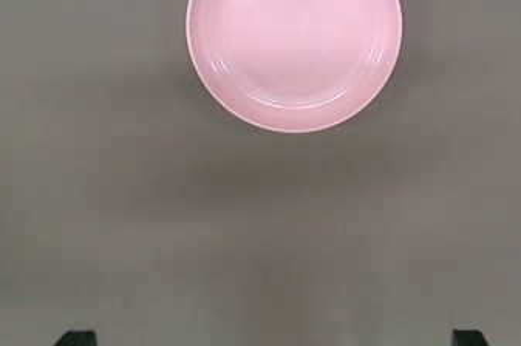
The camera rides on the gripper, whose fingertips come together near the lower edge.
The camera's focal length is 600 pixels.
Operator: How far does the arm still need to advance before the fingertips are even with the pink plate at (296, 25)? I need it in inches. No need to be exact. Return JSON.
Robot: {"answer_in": 17}
